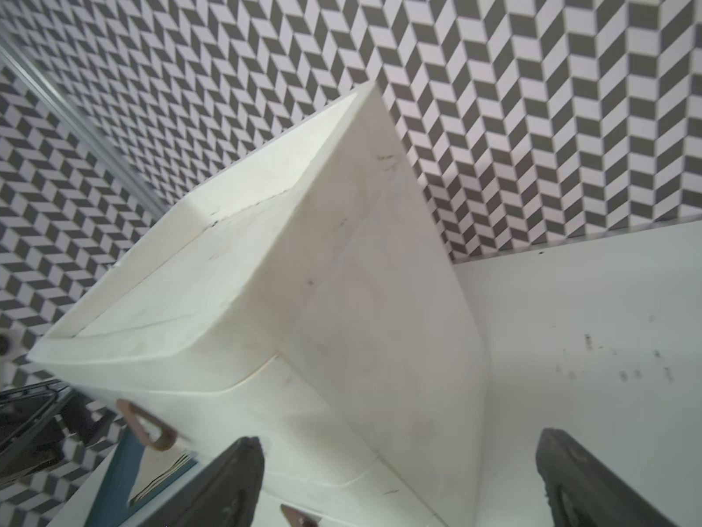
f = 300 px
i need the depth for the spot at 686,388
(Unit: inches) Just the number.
8
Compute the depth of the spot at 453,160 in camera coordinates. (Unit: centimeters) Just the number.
41
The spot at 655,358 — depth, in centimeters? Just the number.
23
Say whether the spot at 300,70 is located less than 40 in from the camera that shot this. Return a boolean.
True
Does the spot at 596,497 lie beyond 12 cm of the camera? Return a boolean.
False
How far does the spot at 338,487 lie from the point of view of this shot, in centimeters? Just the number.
14
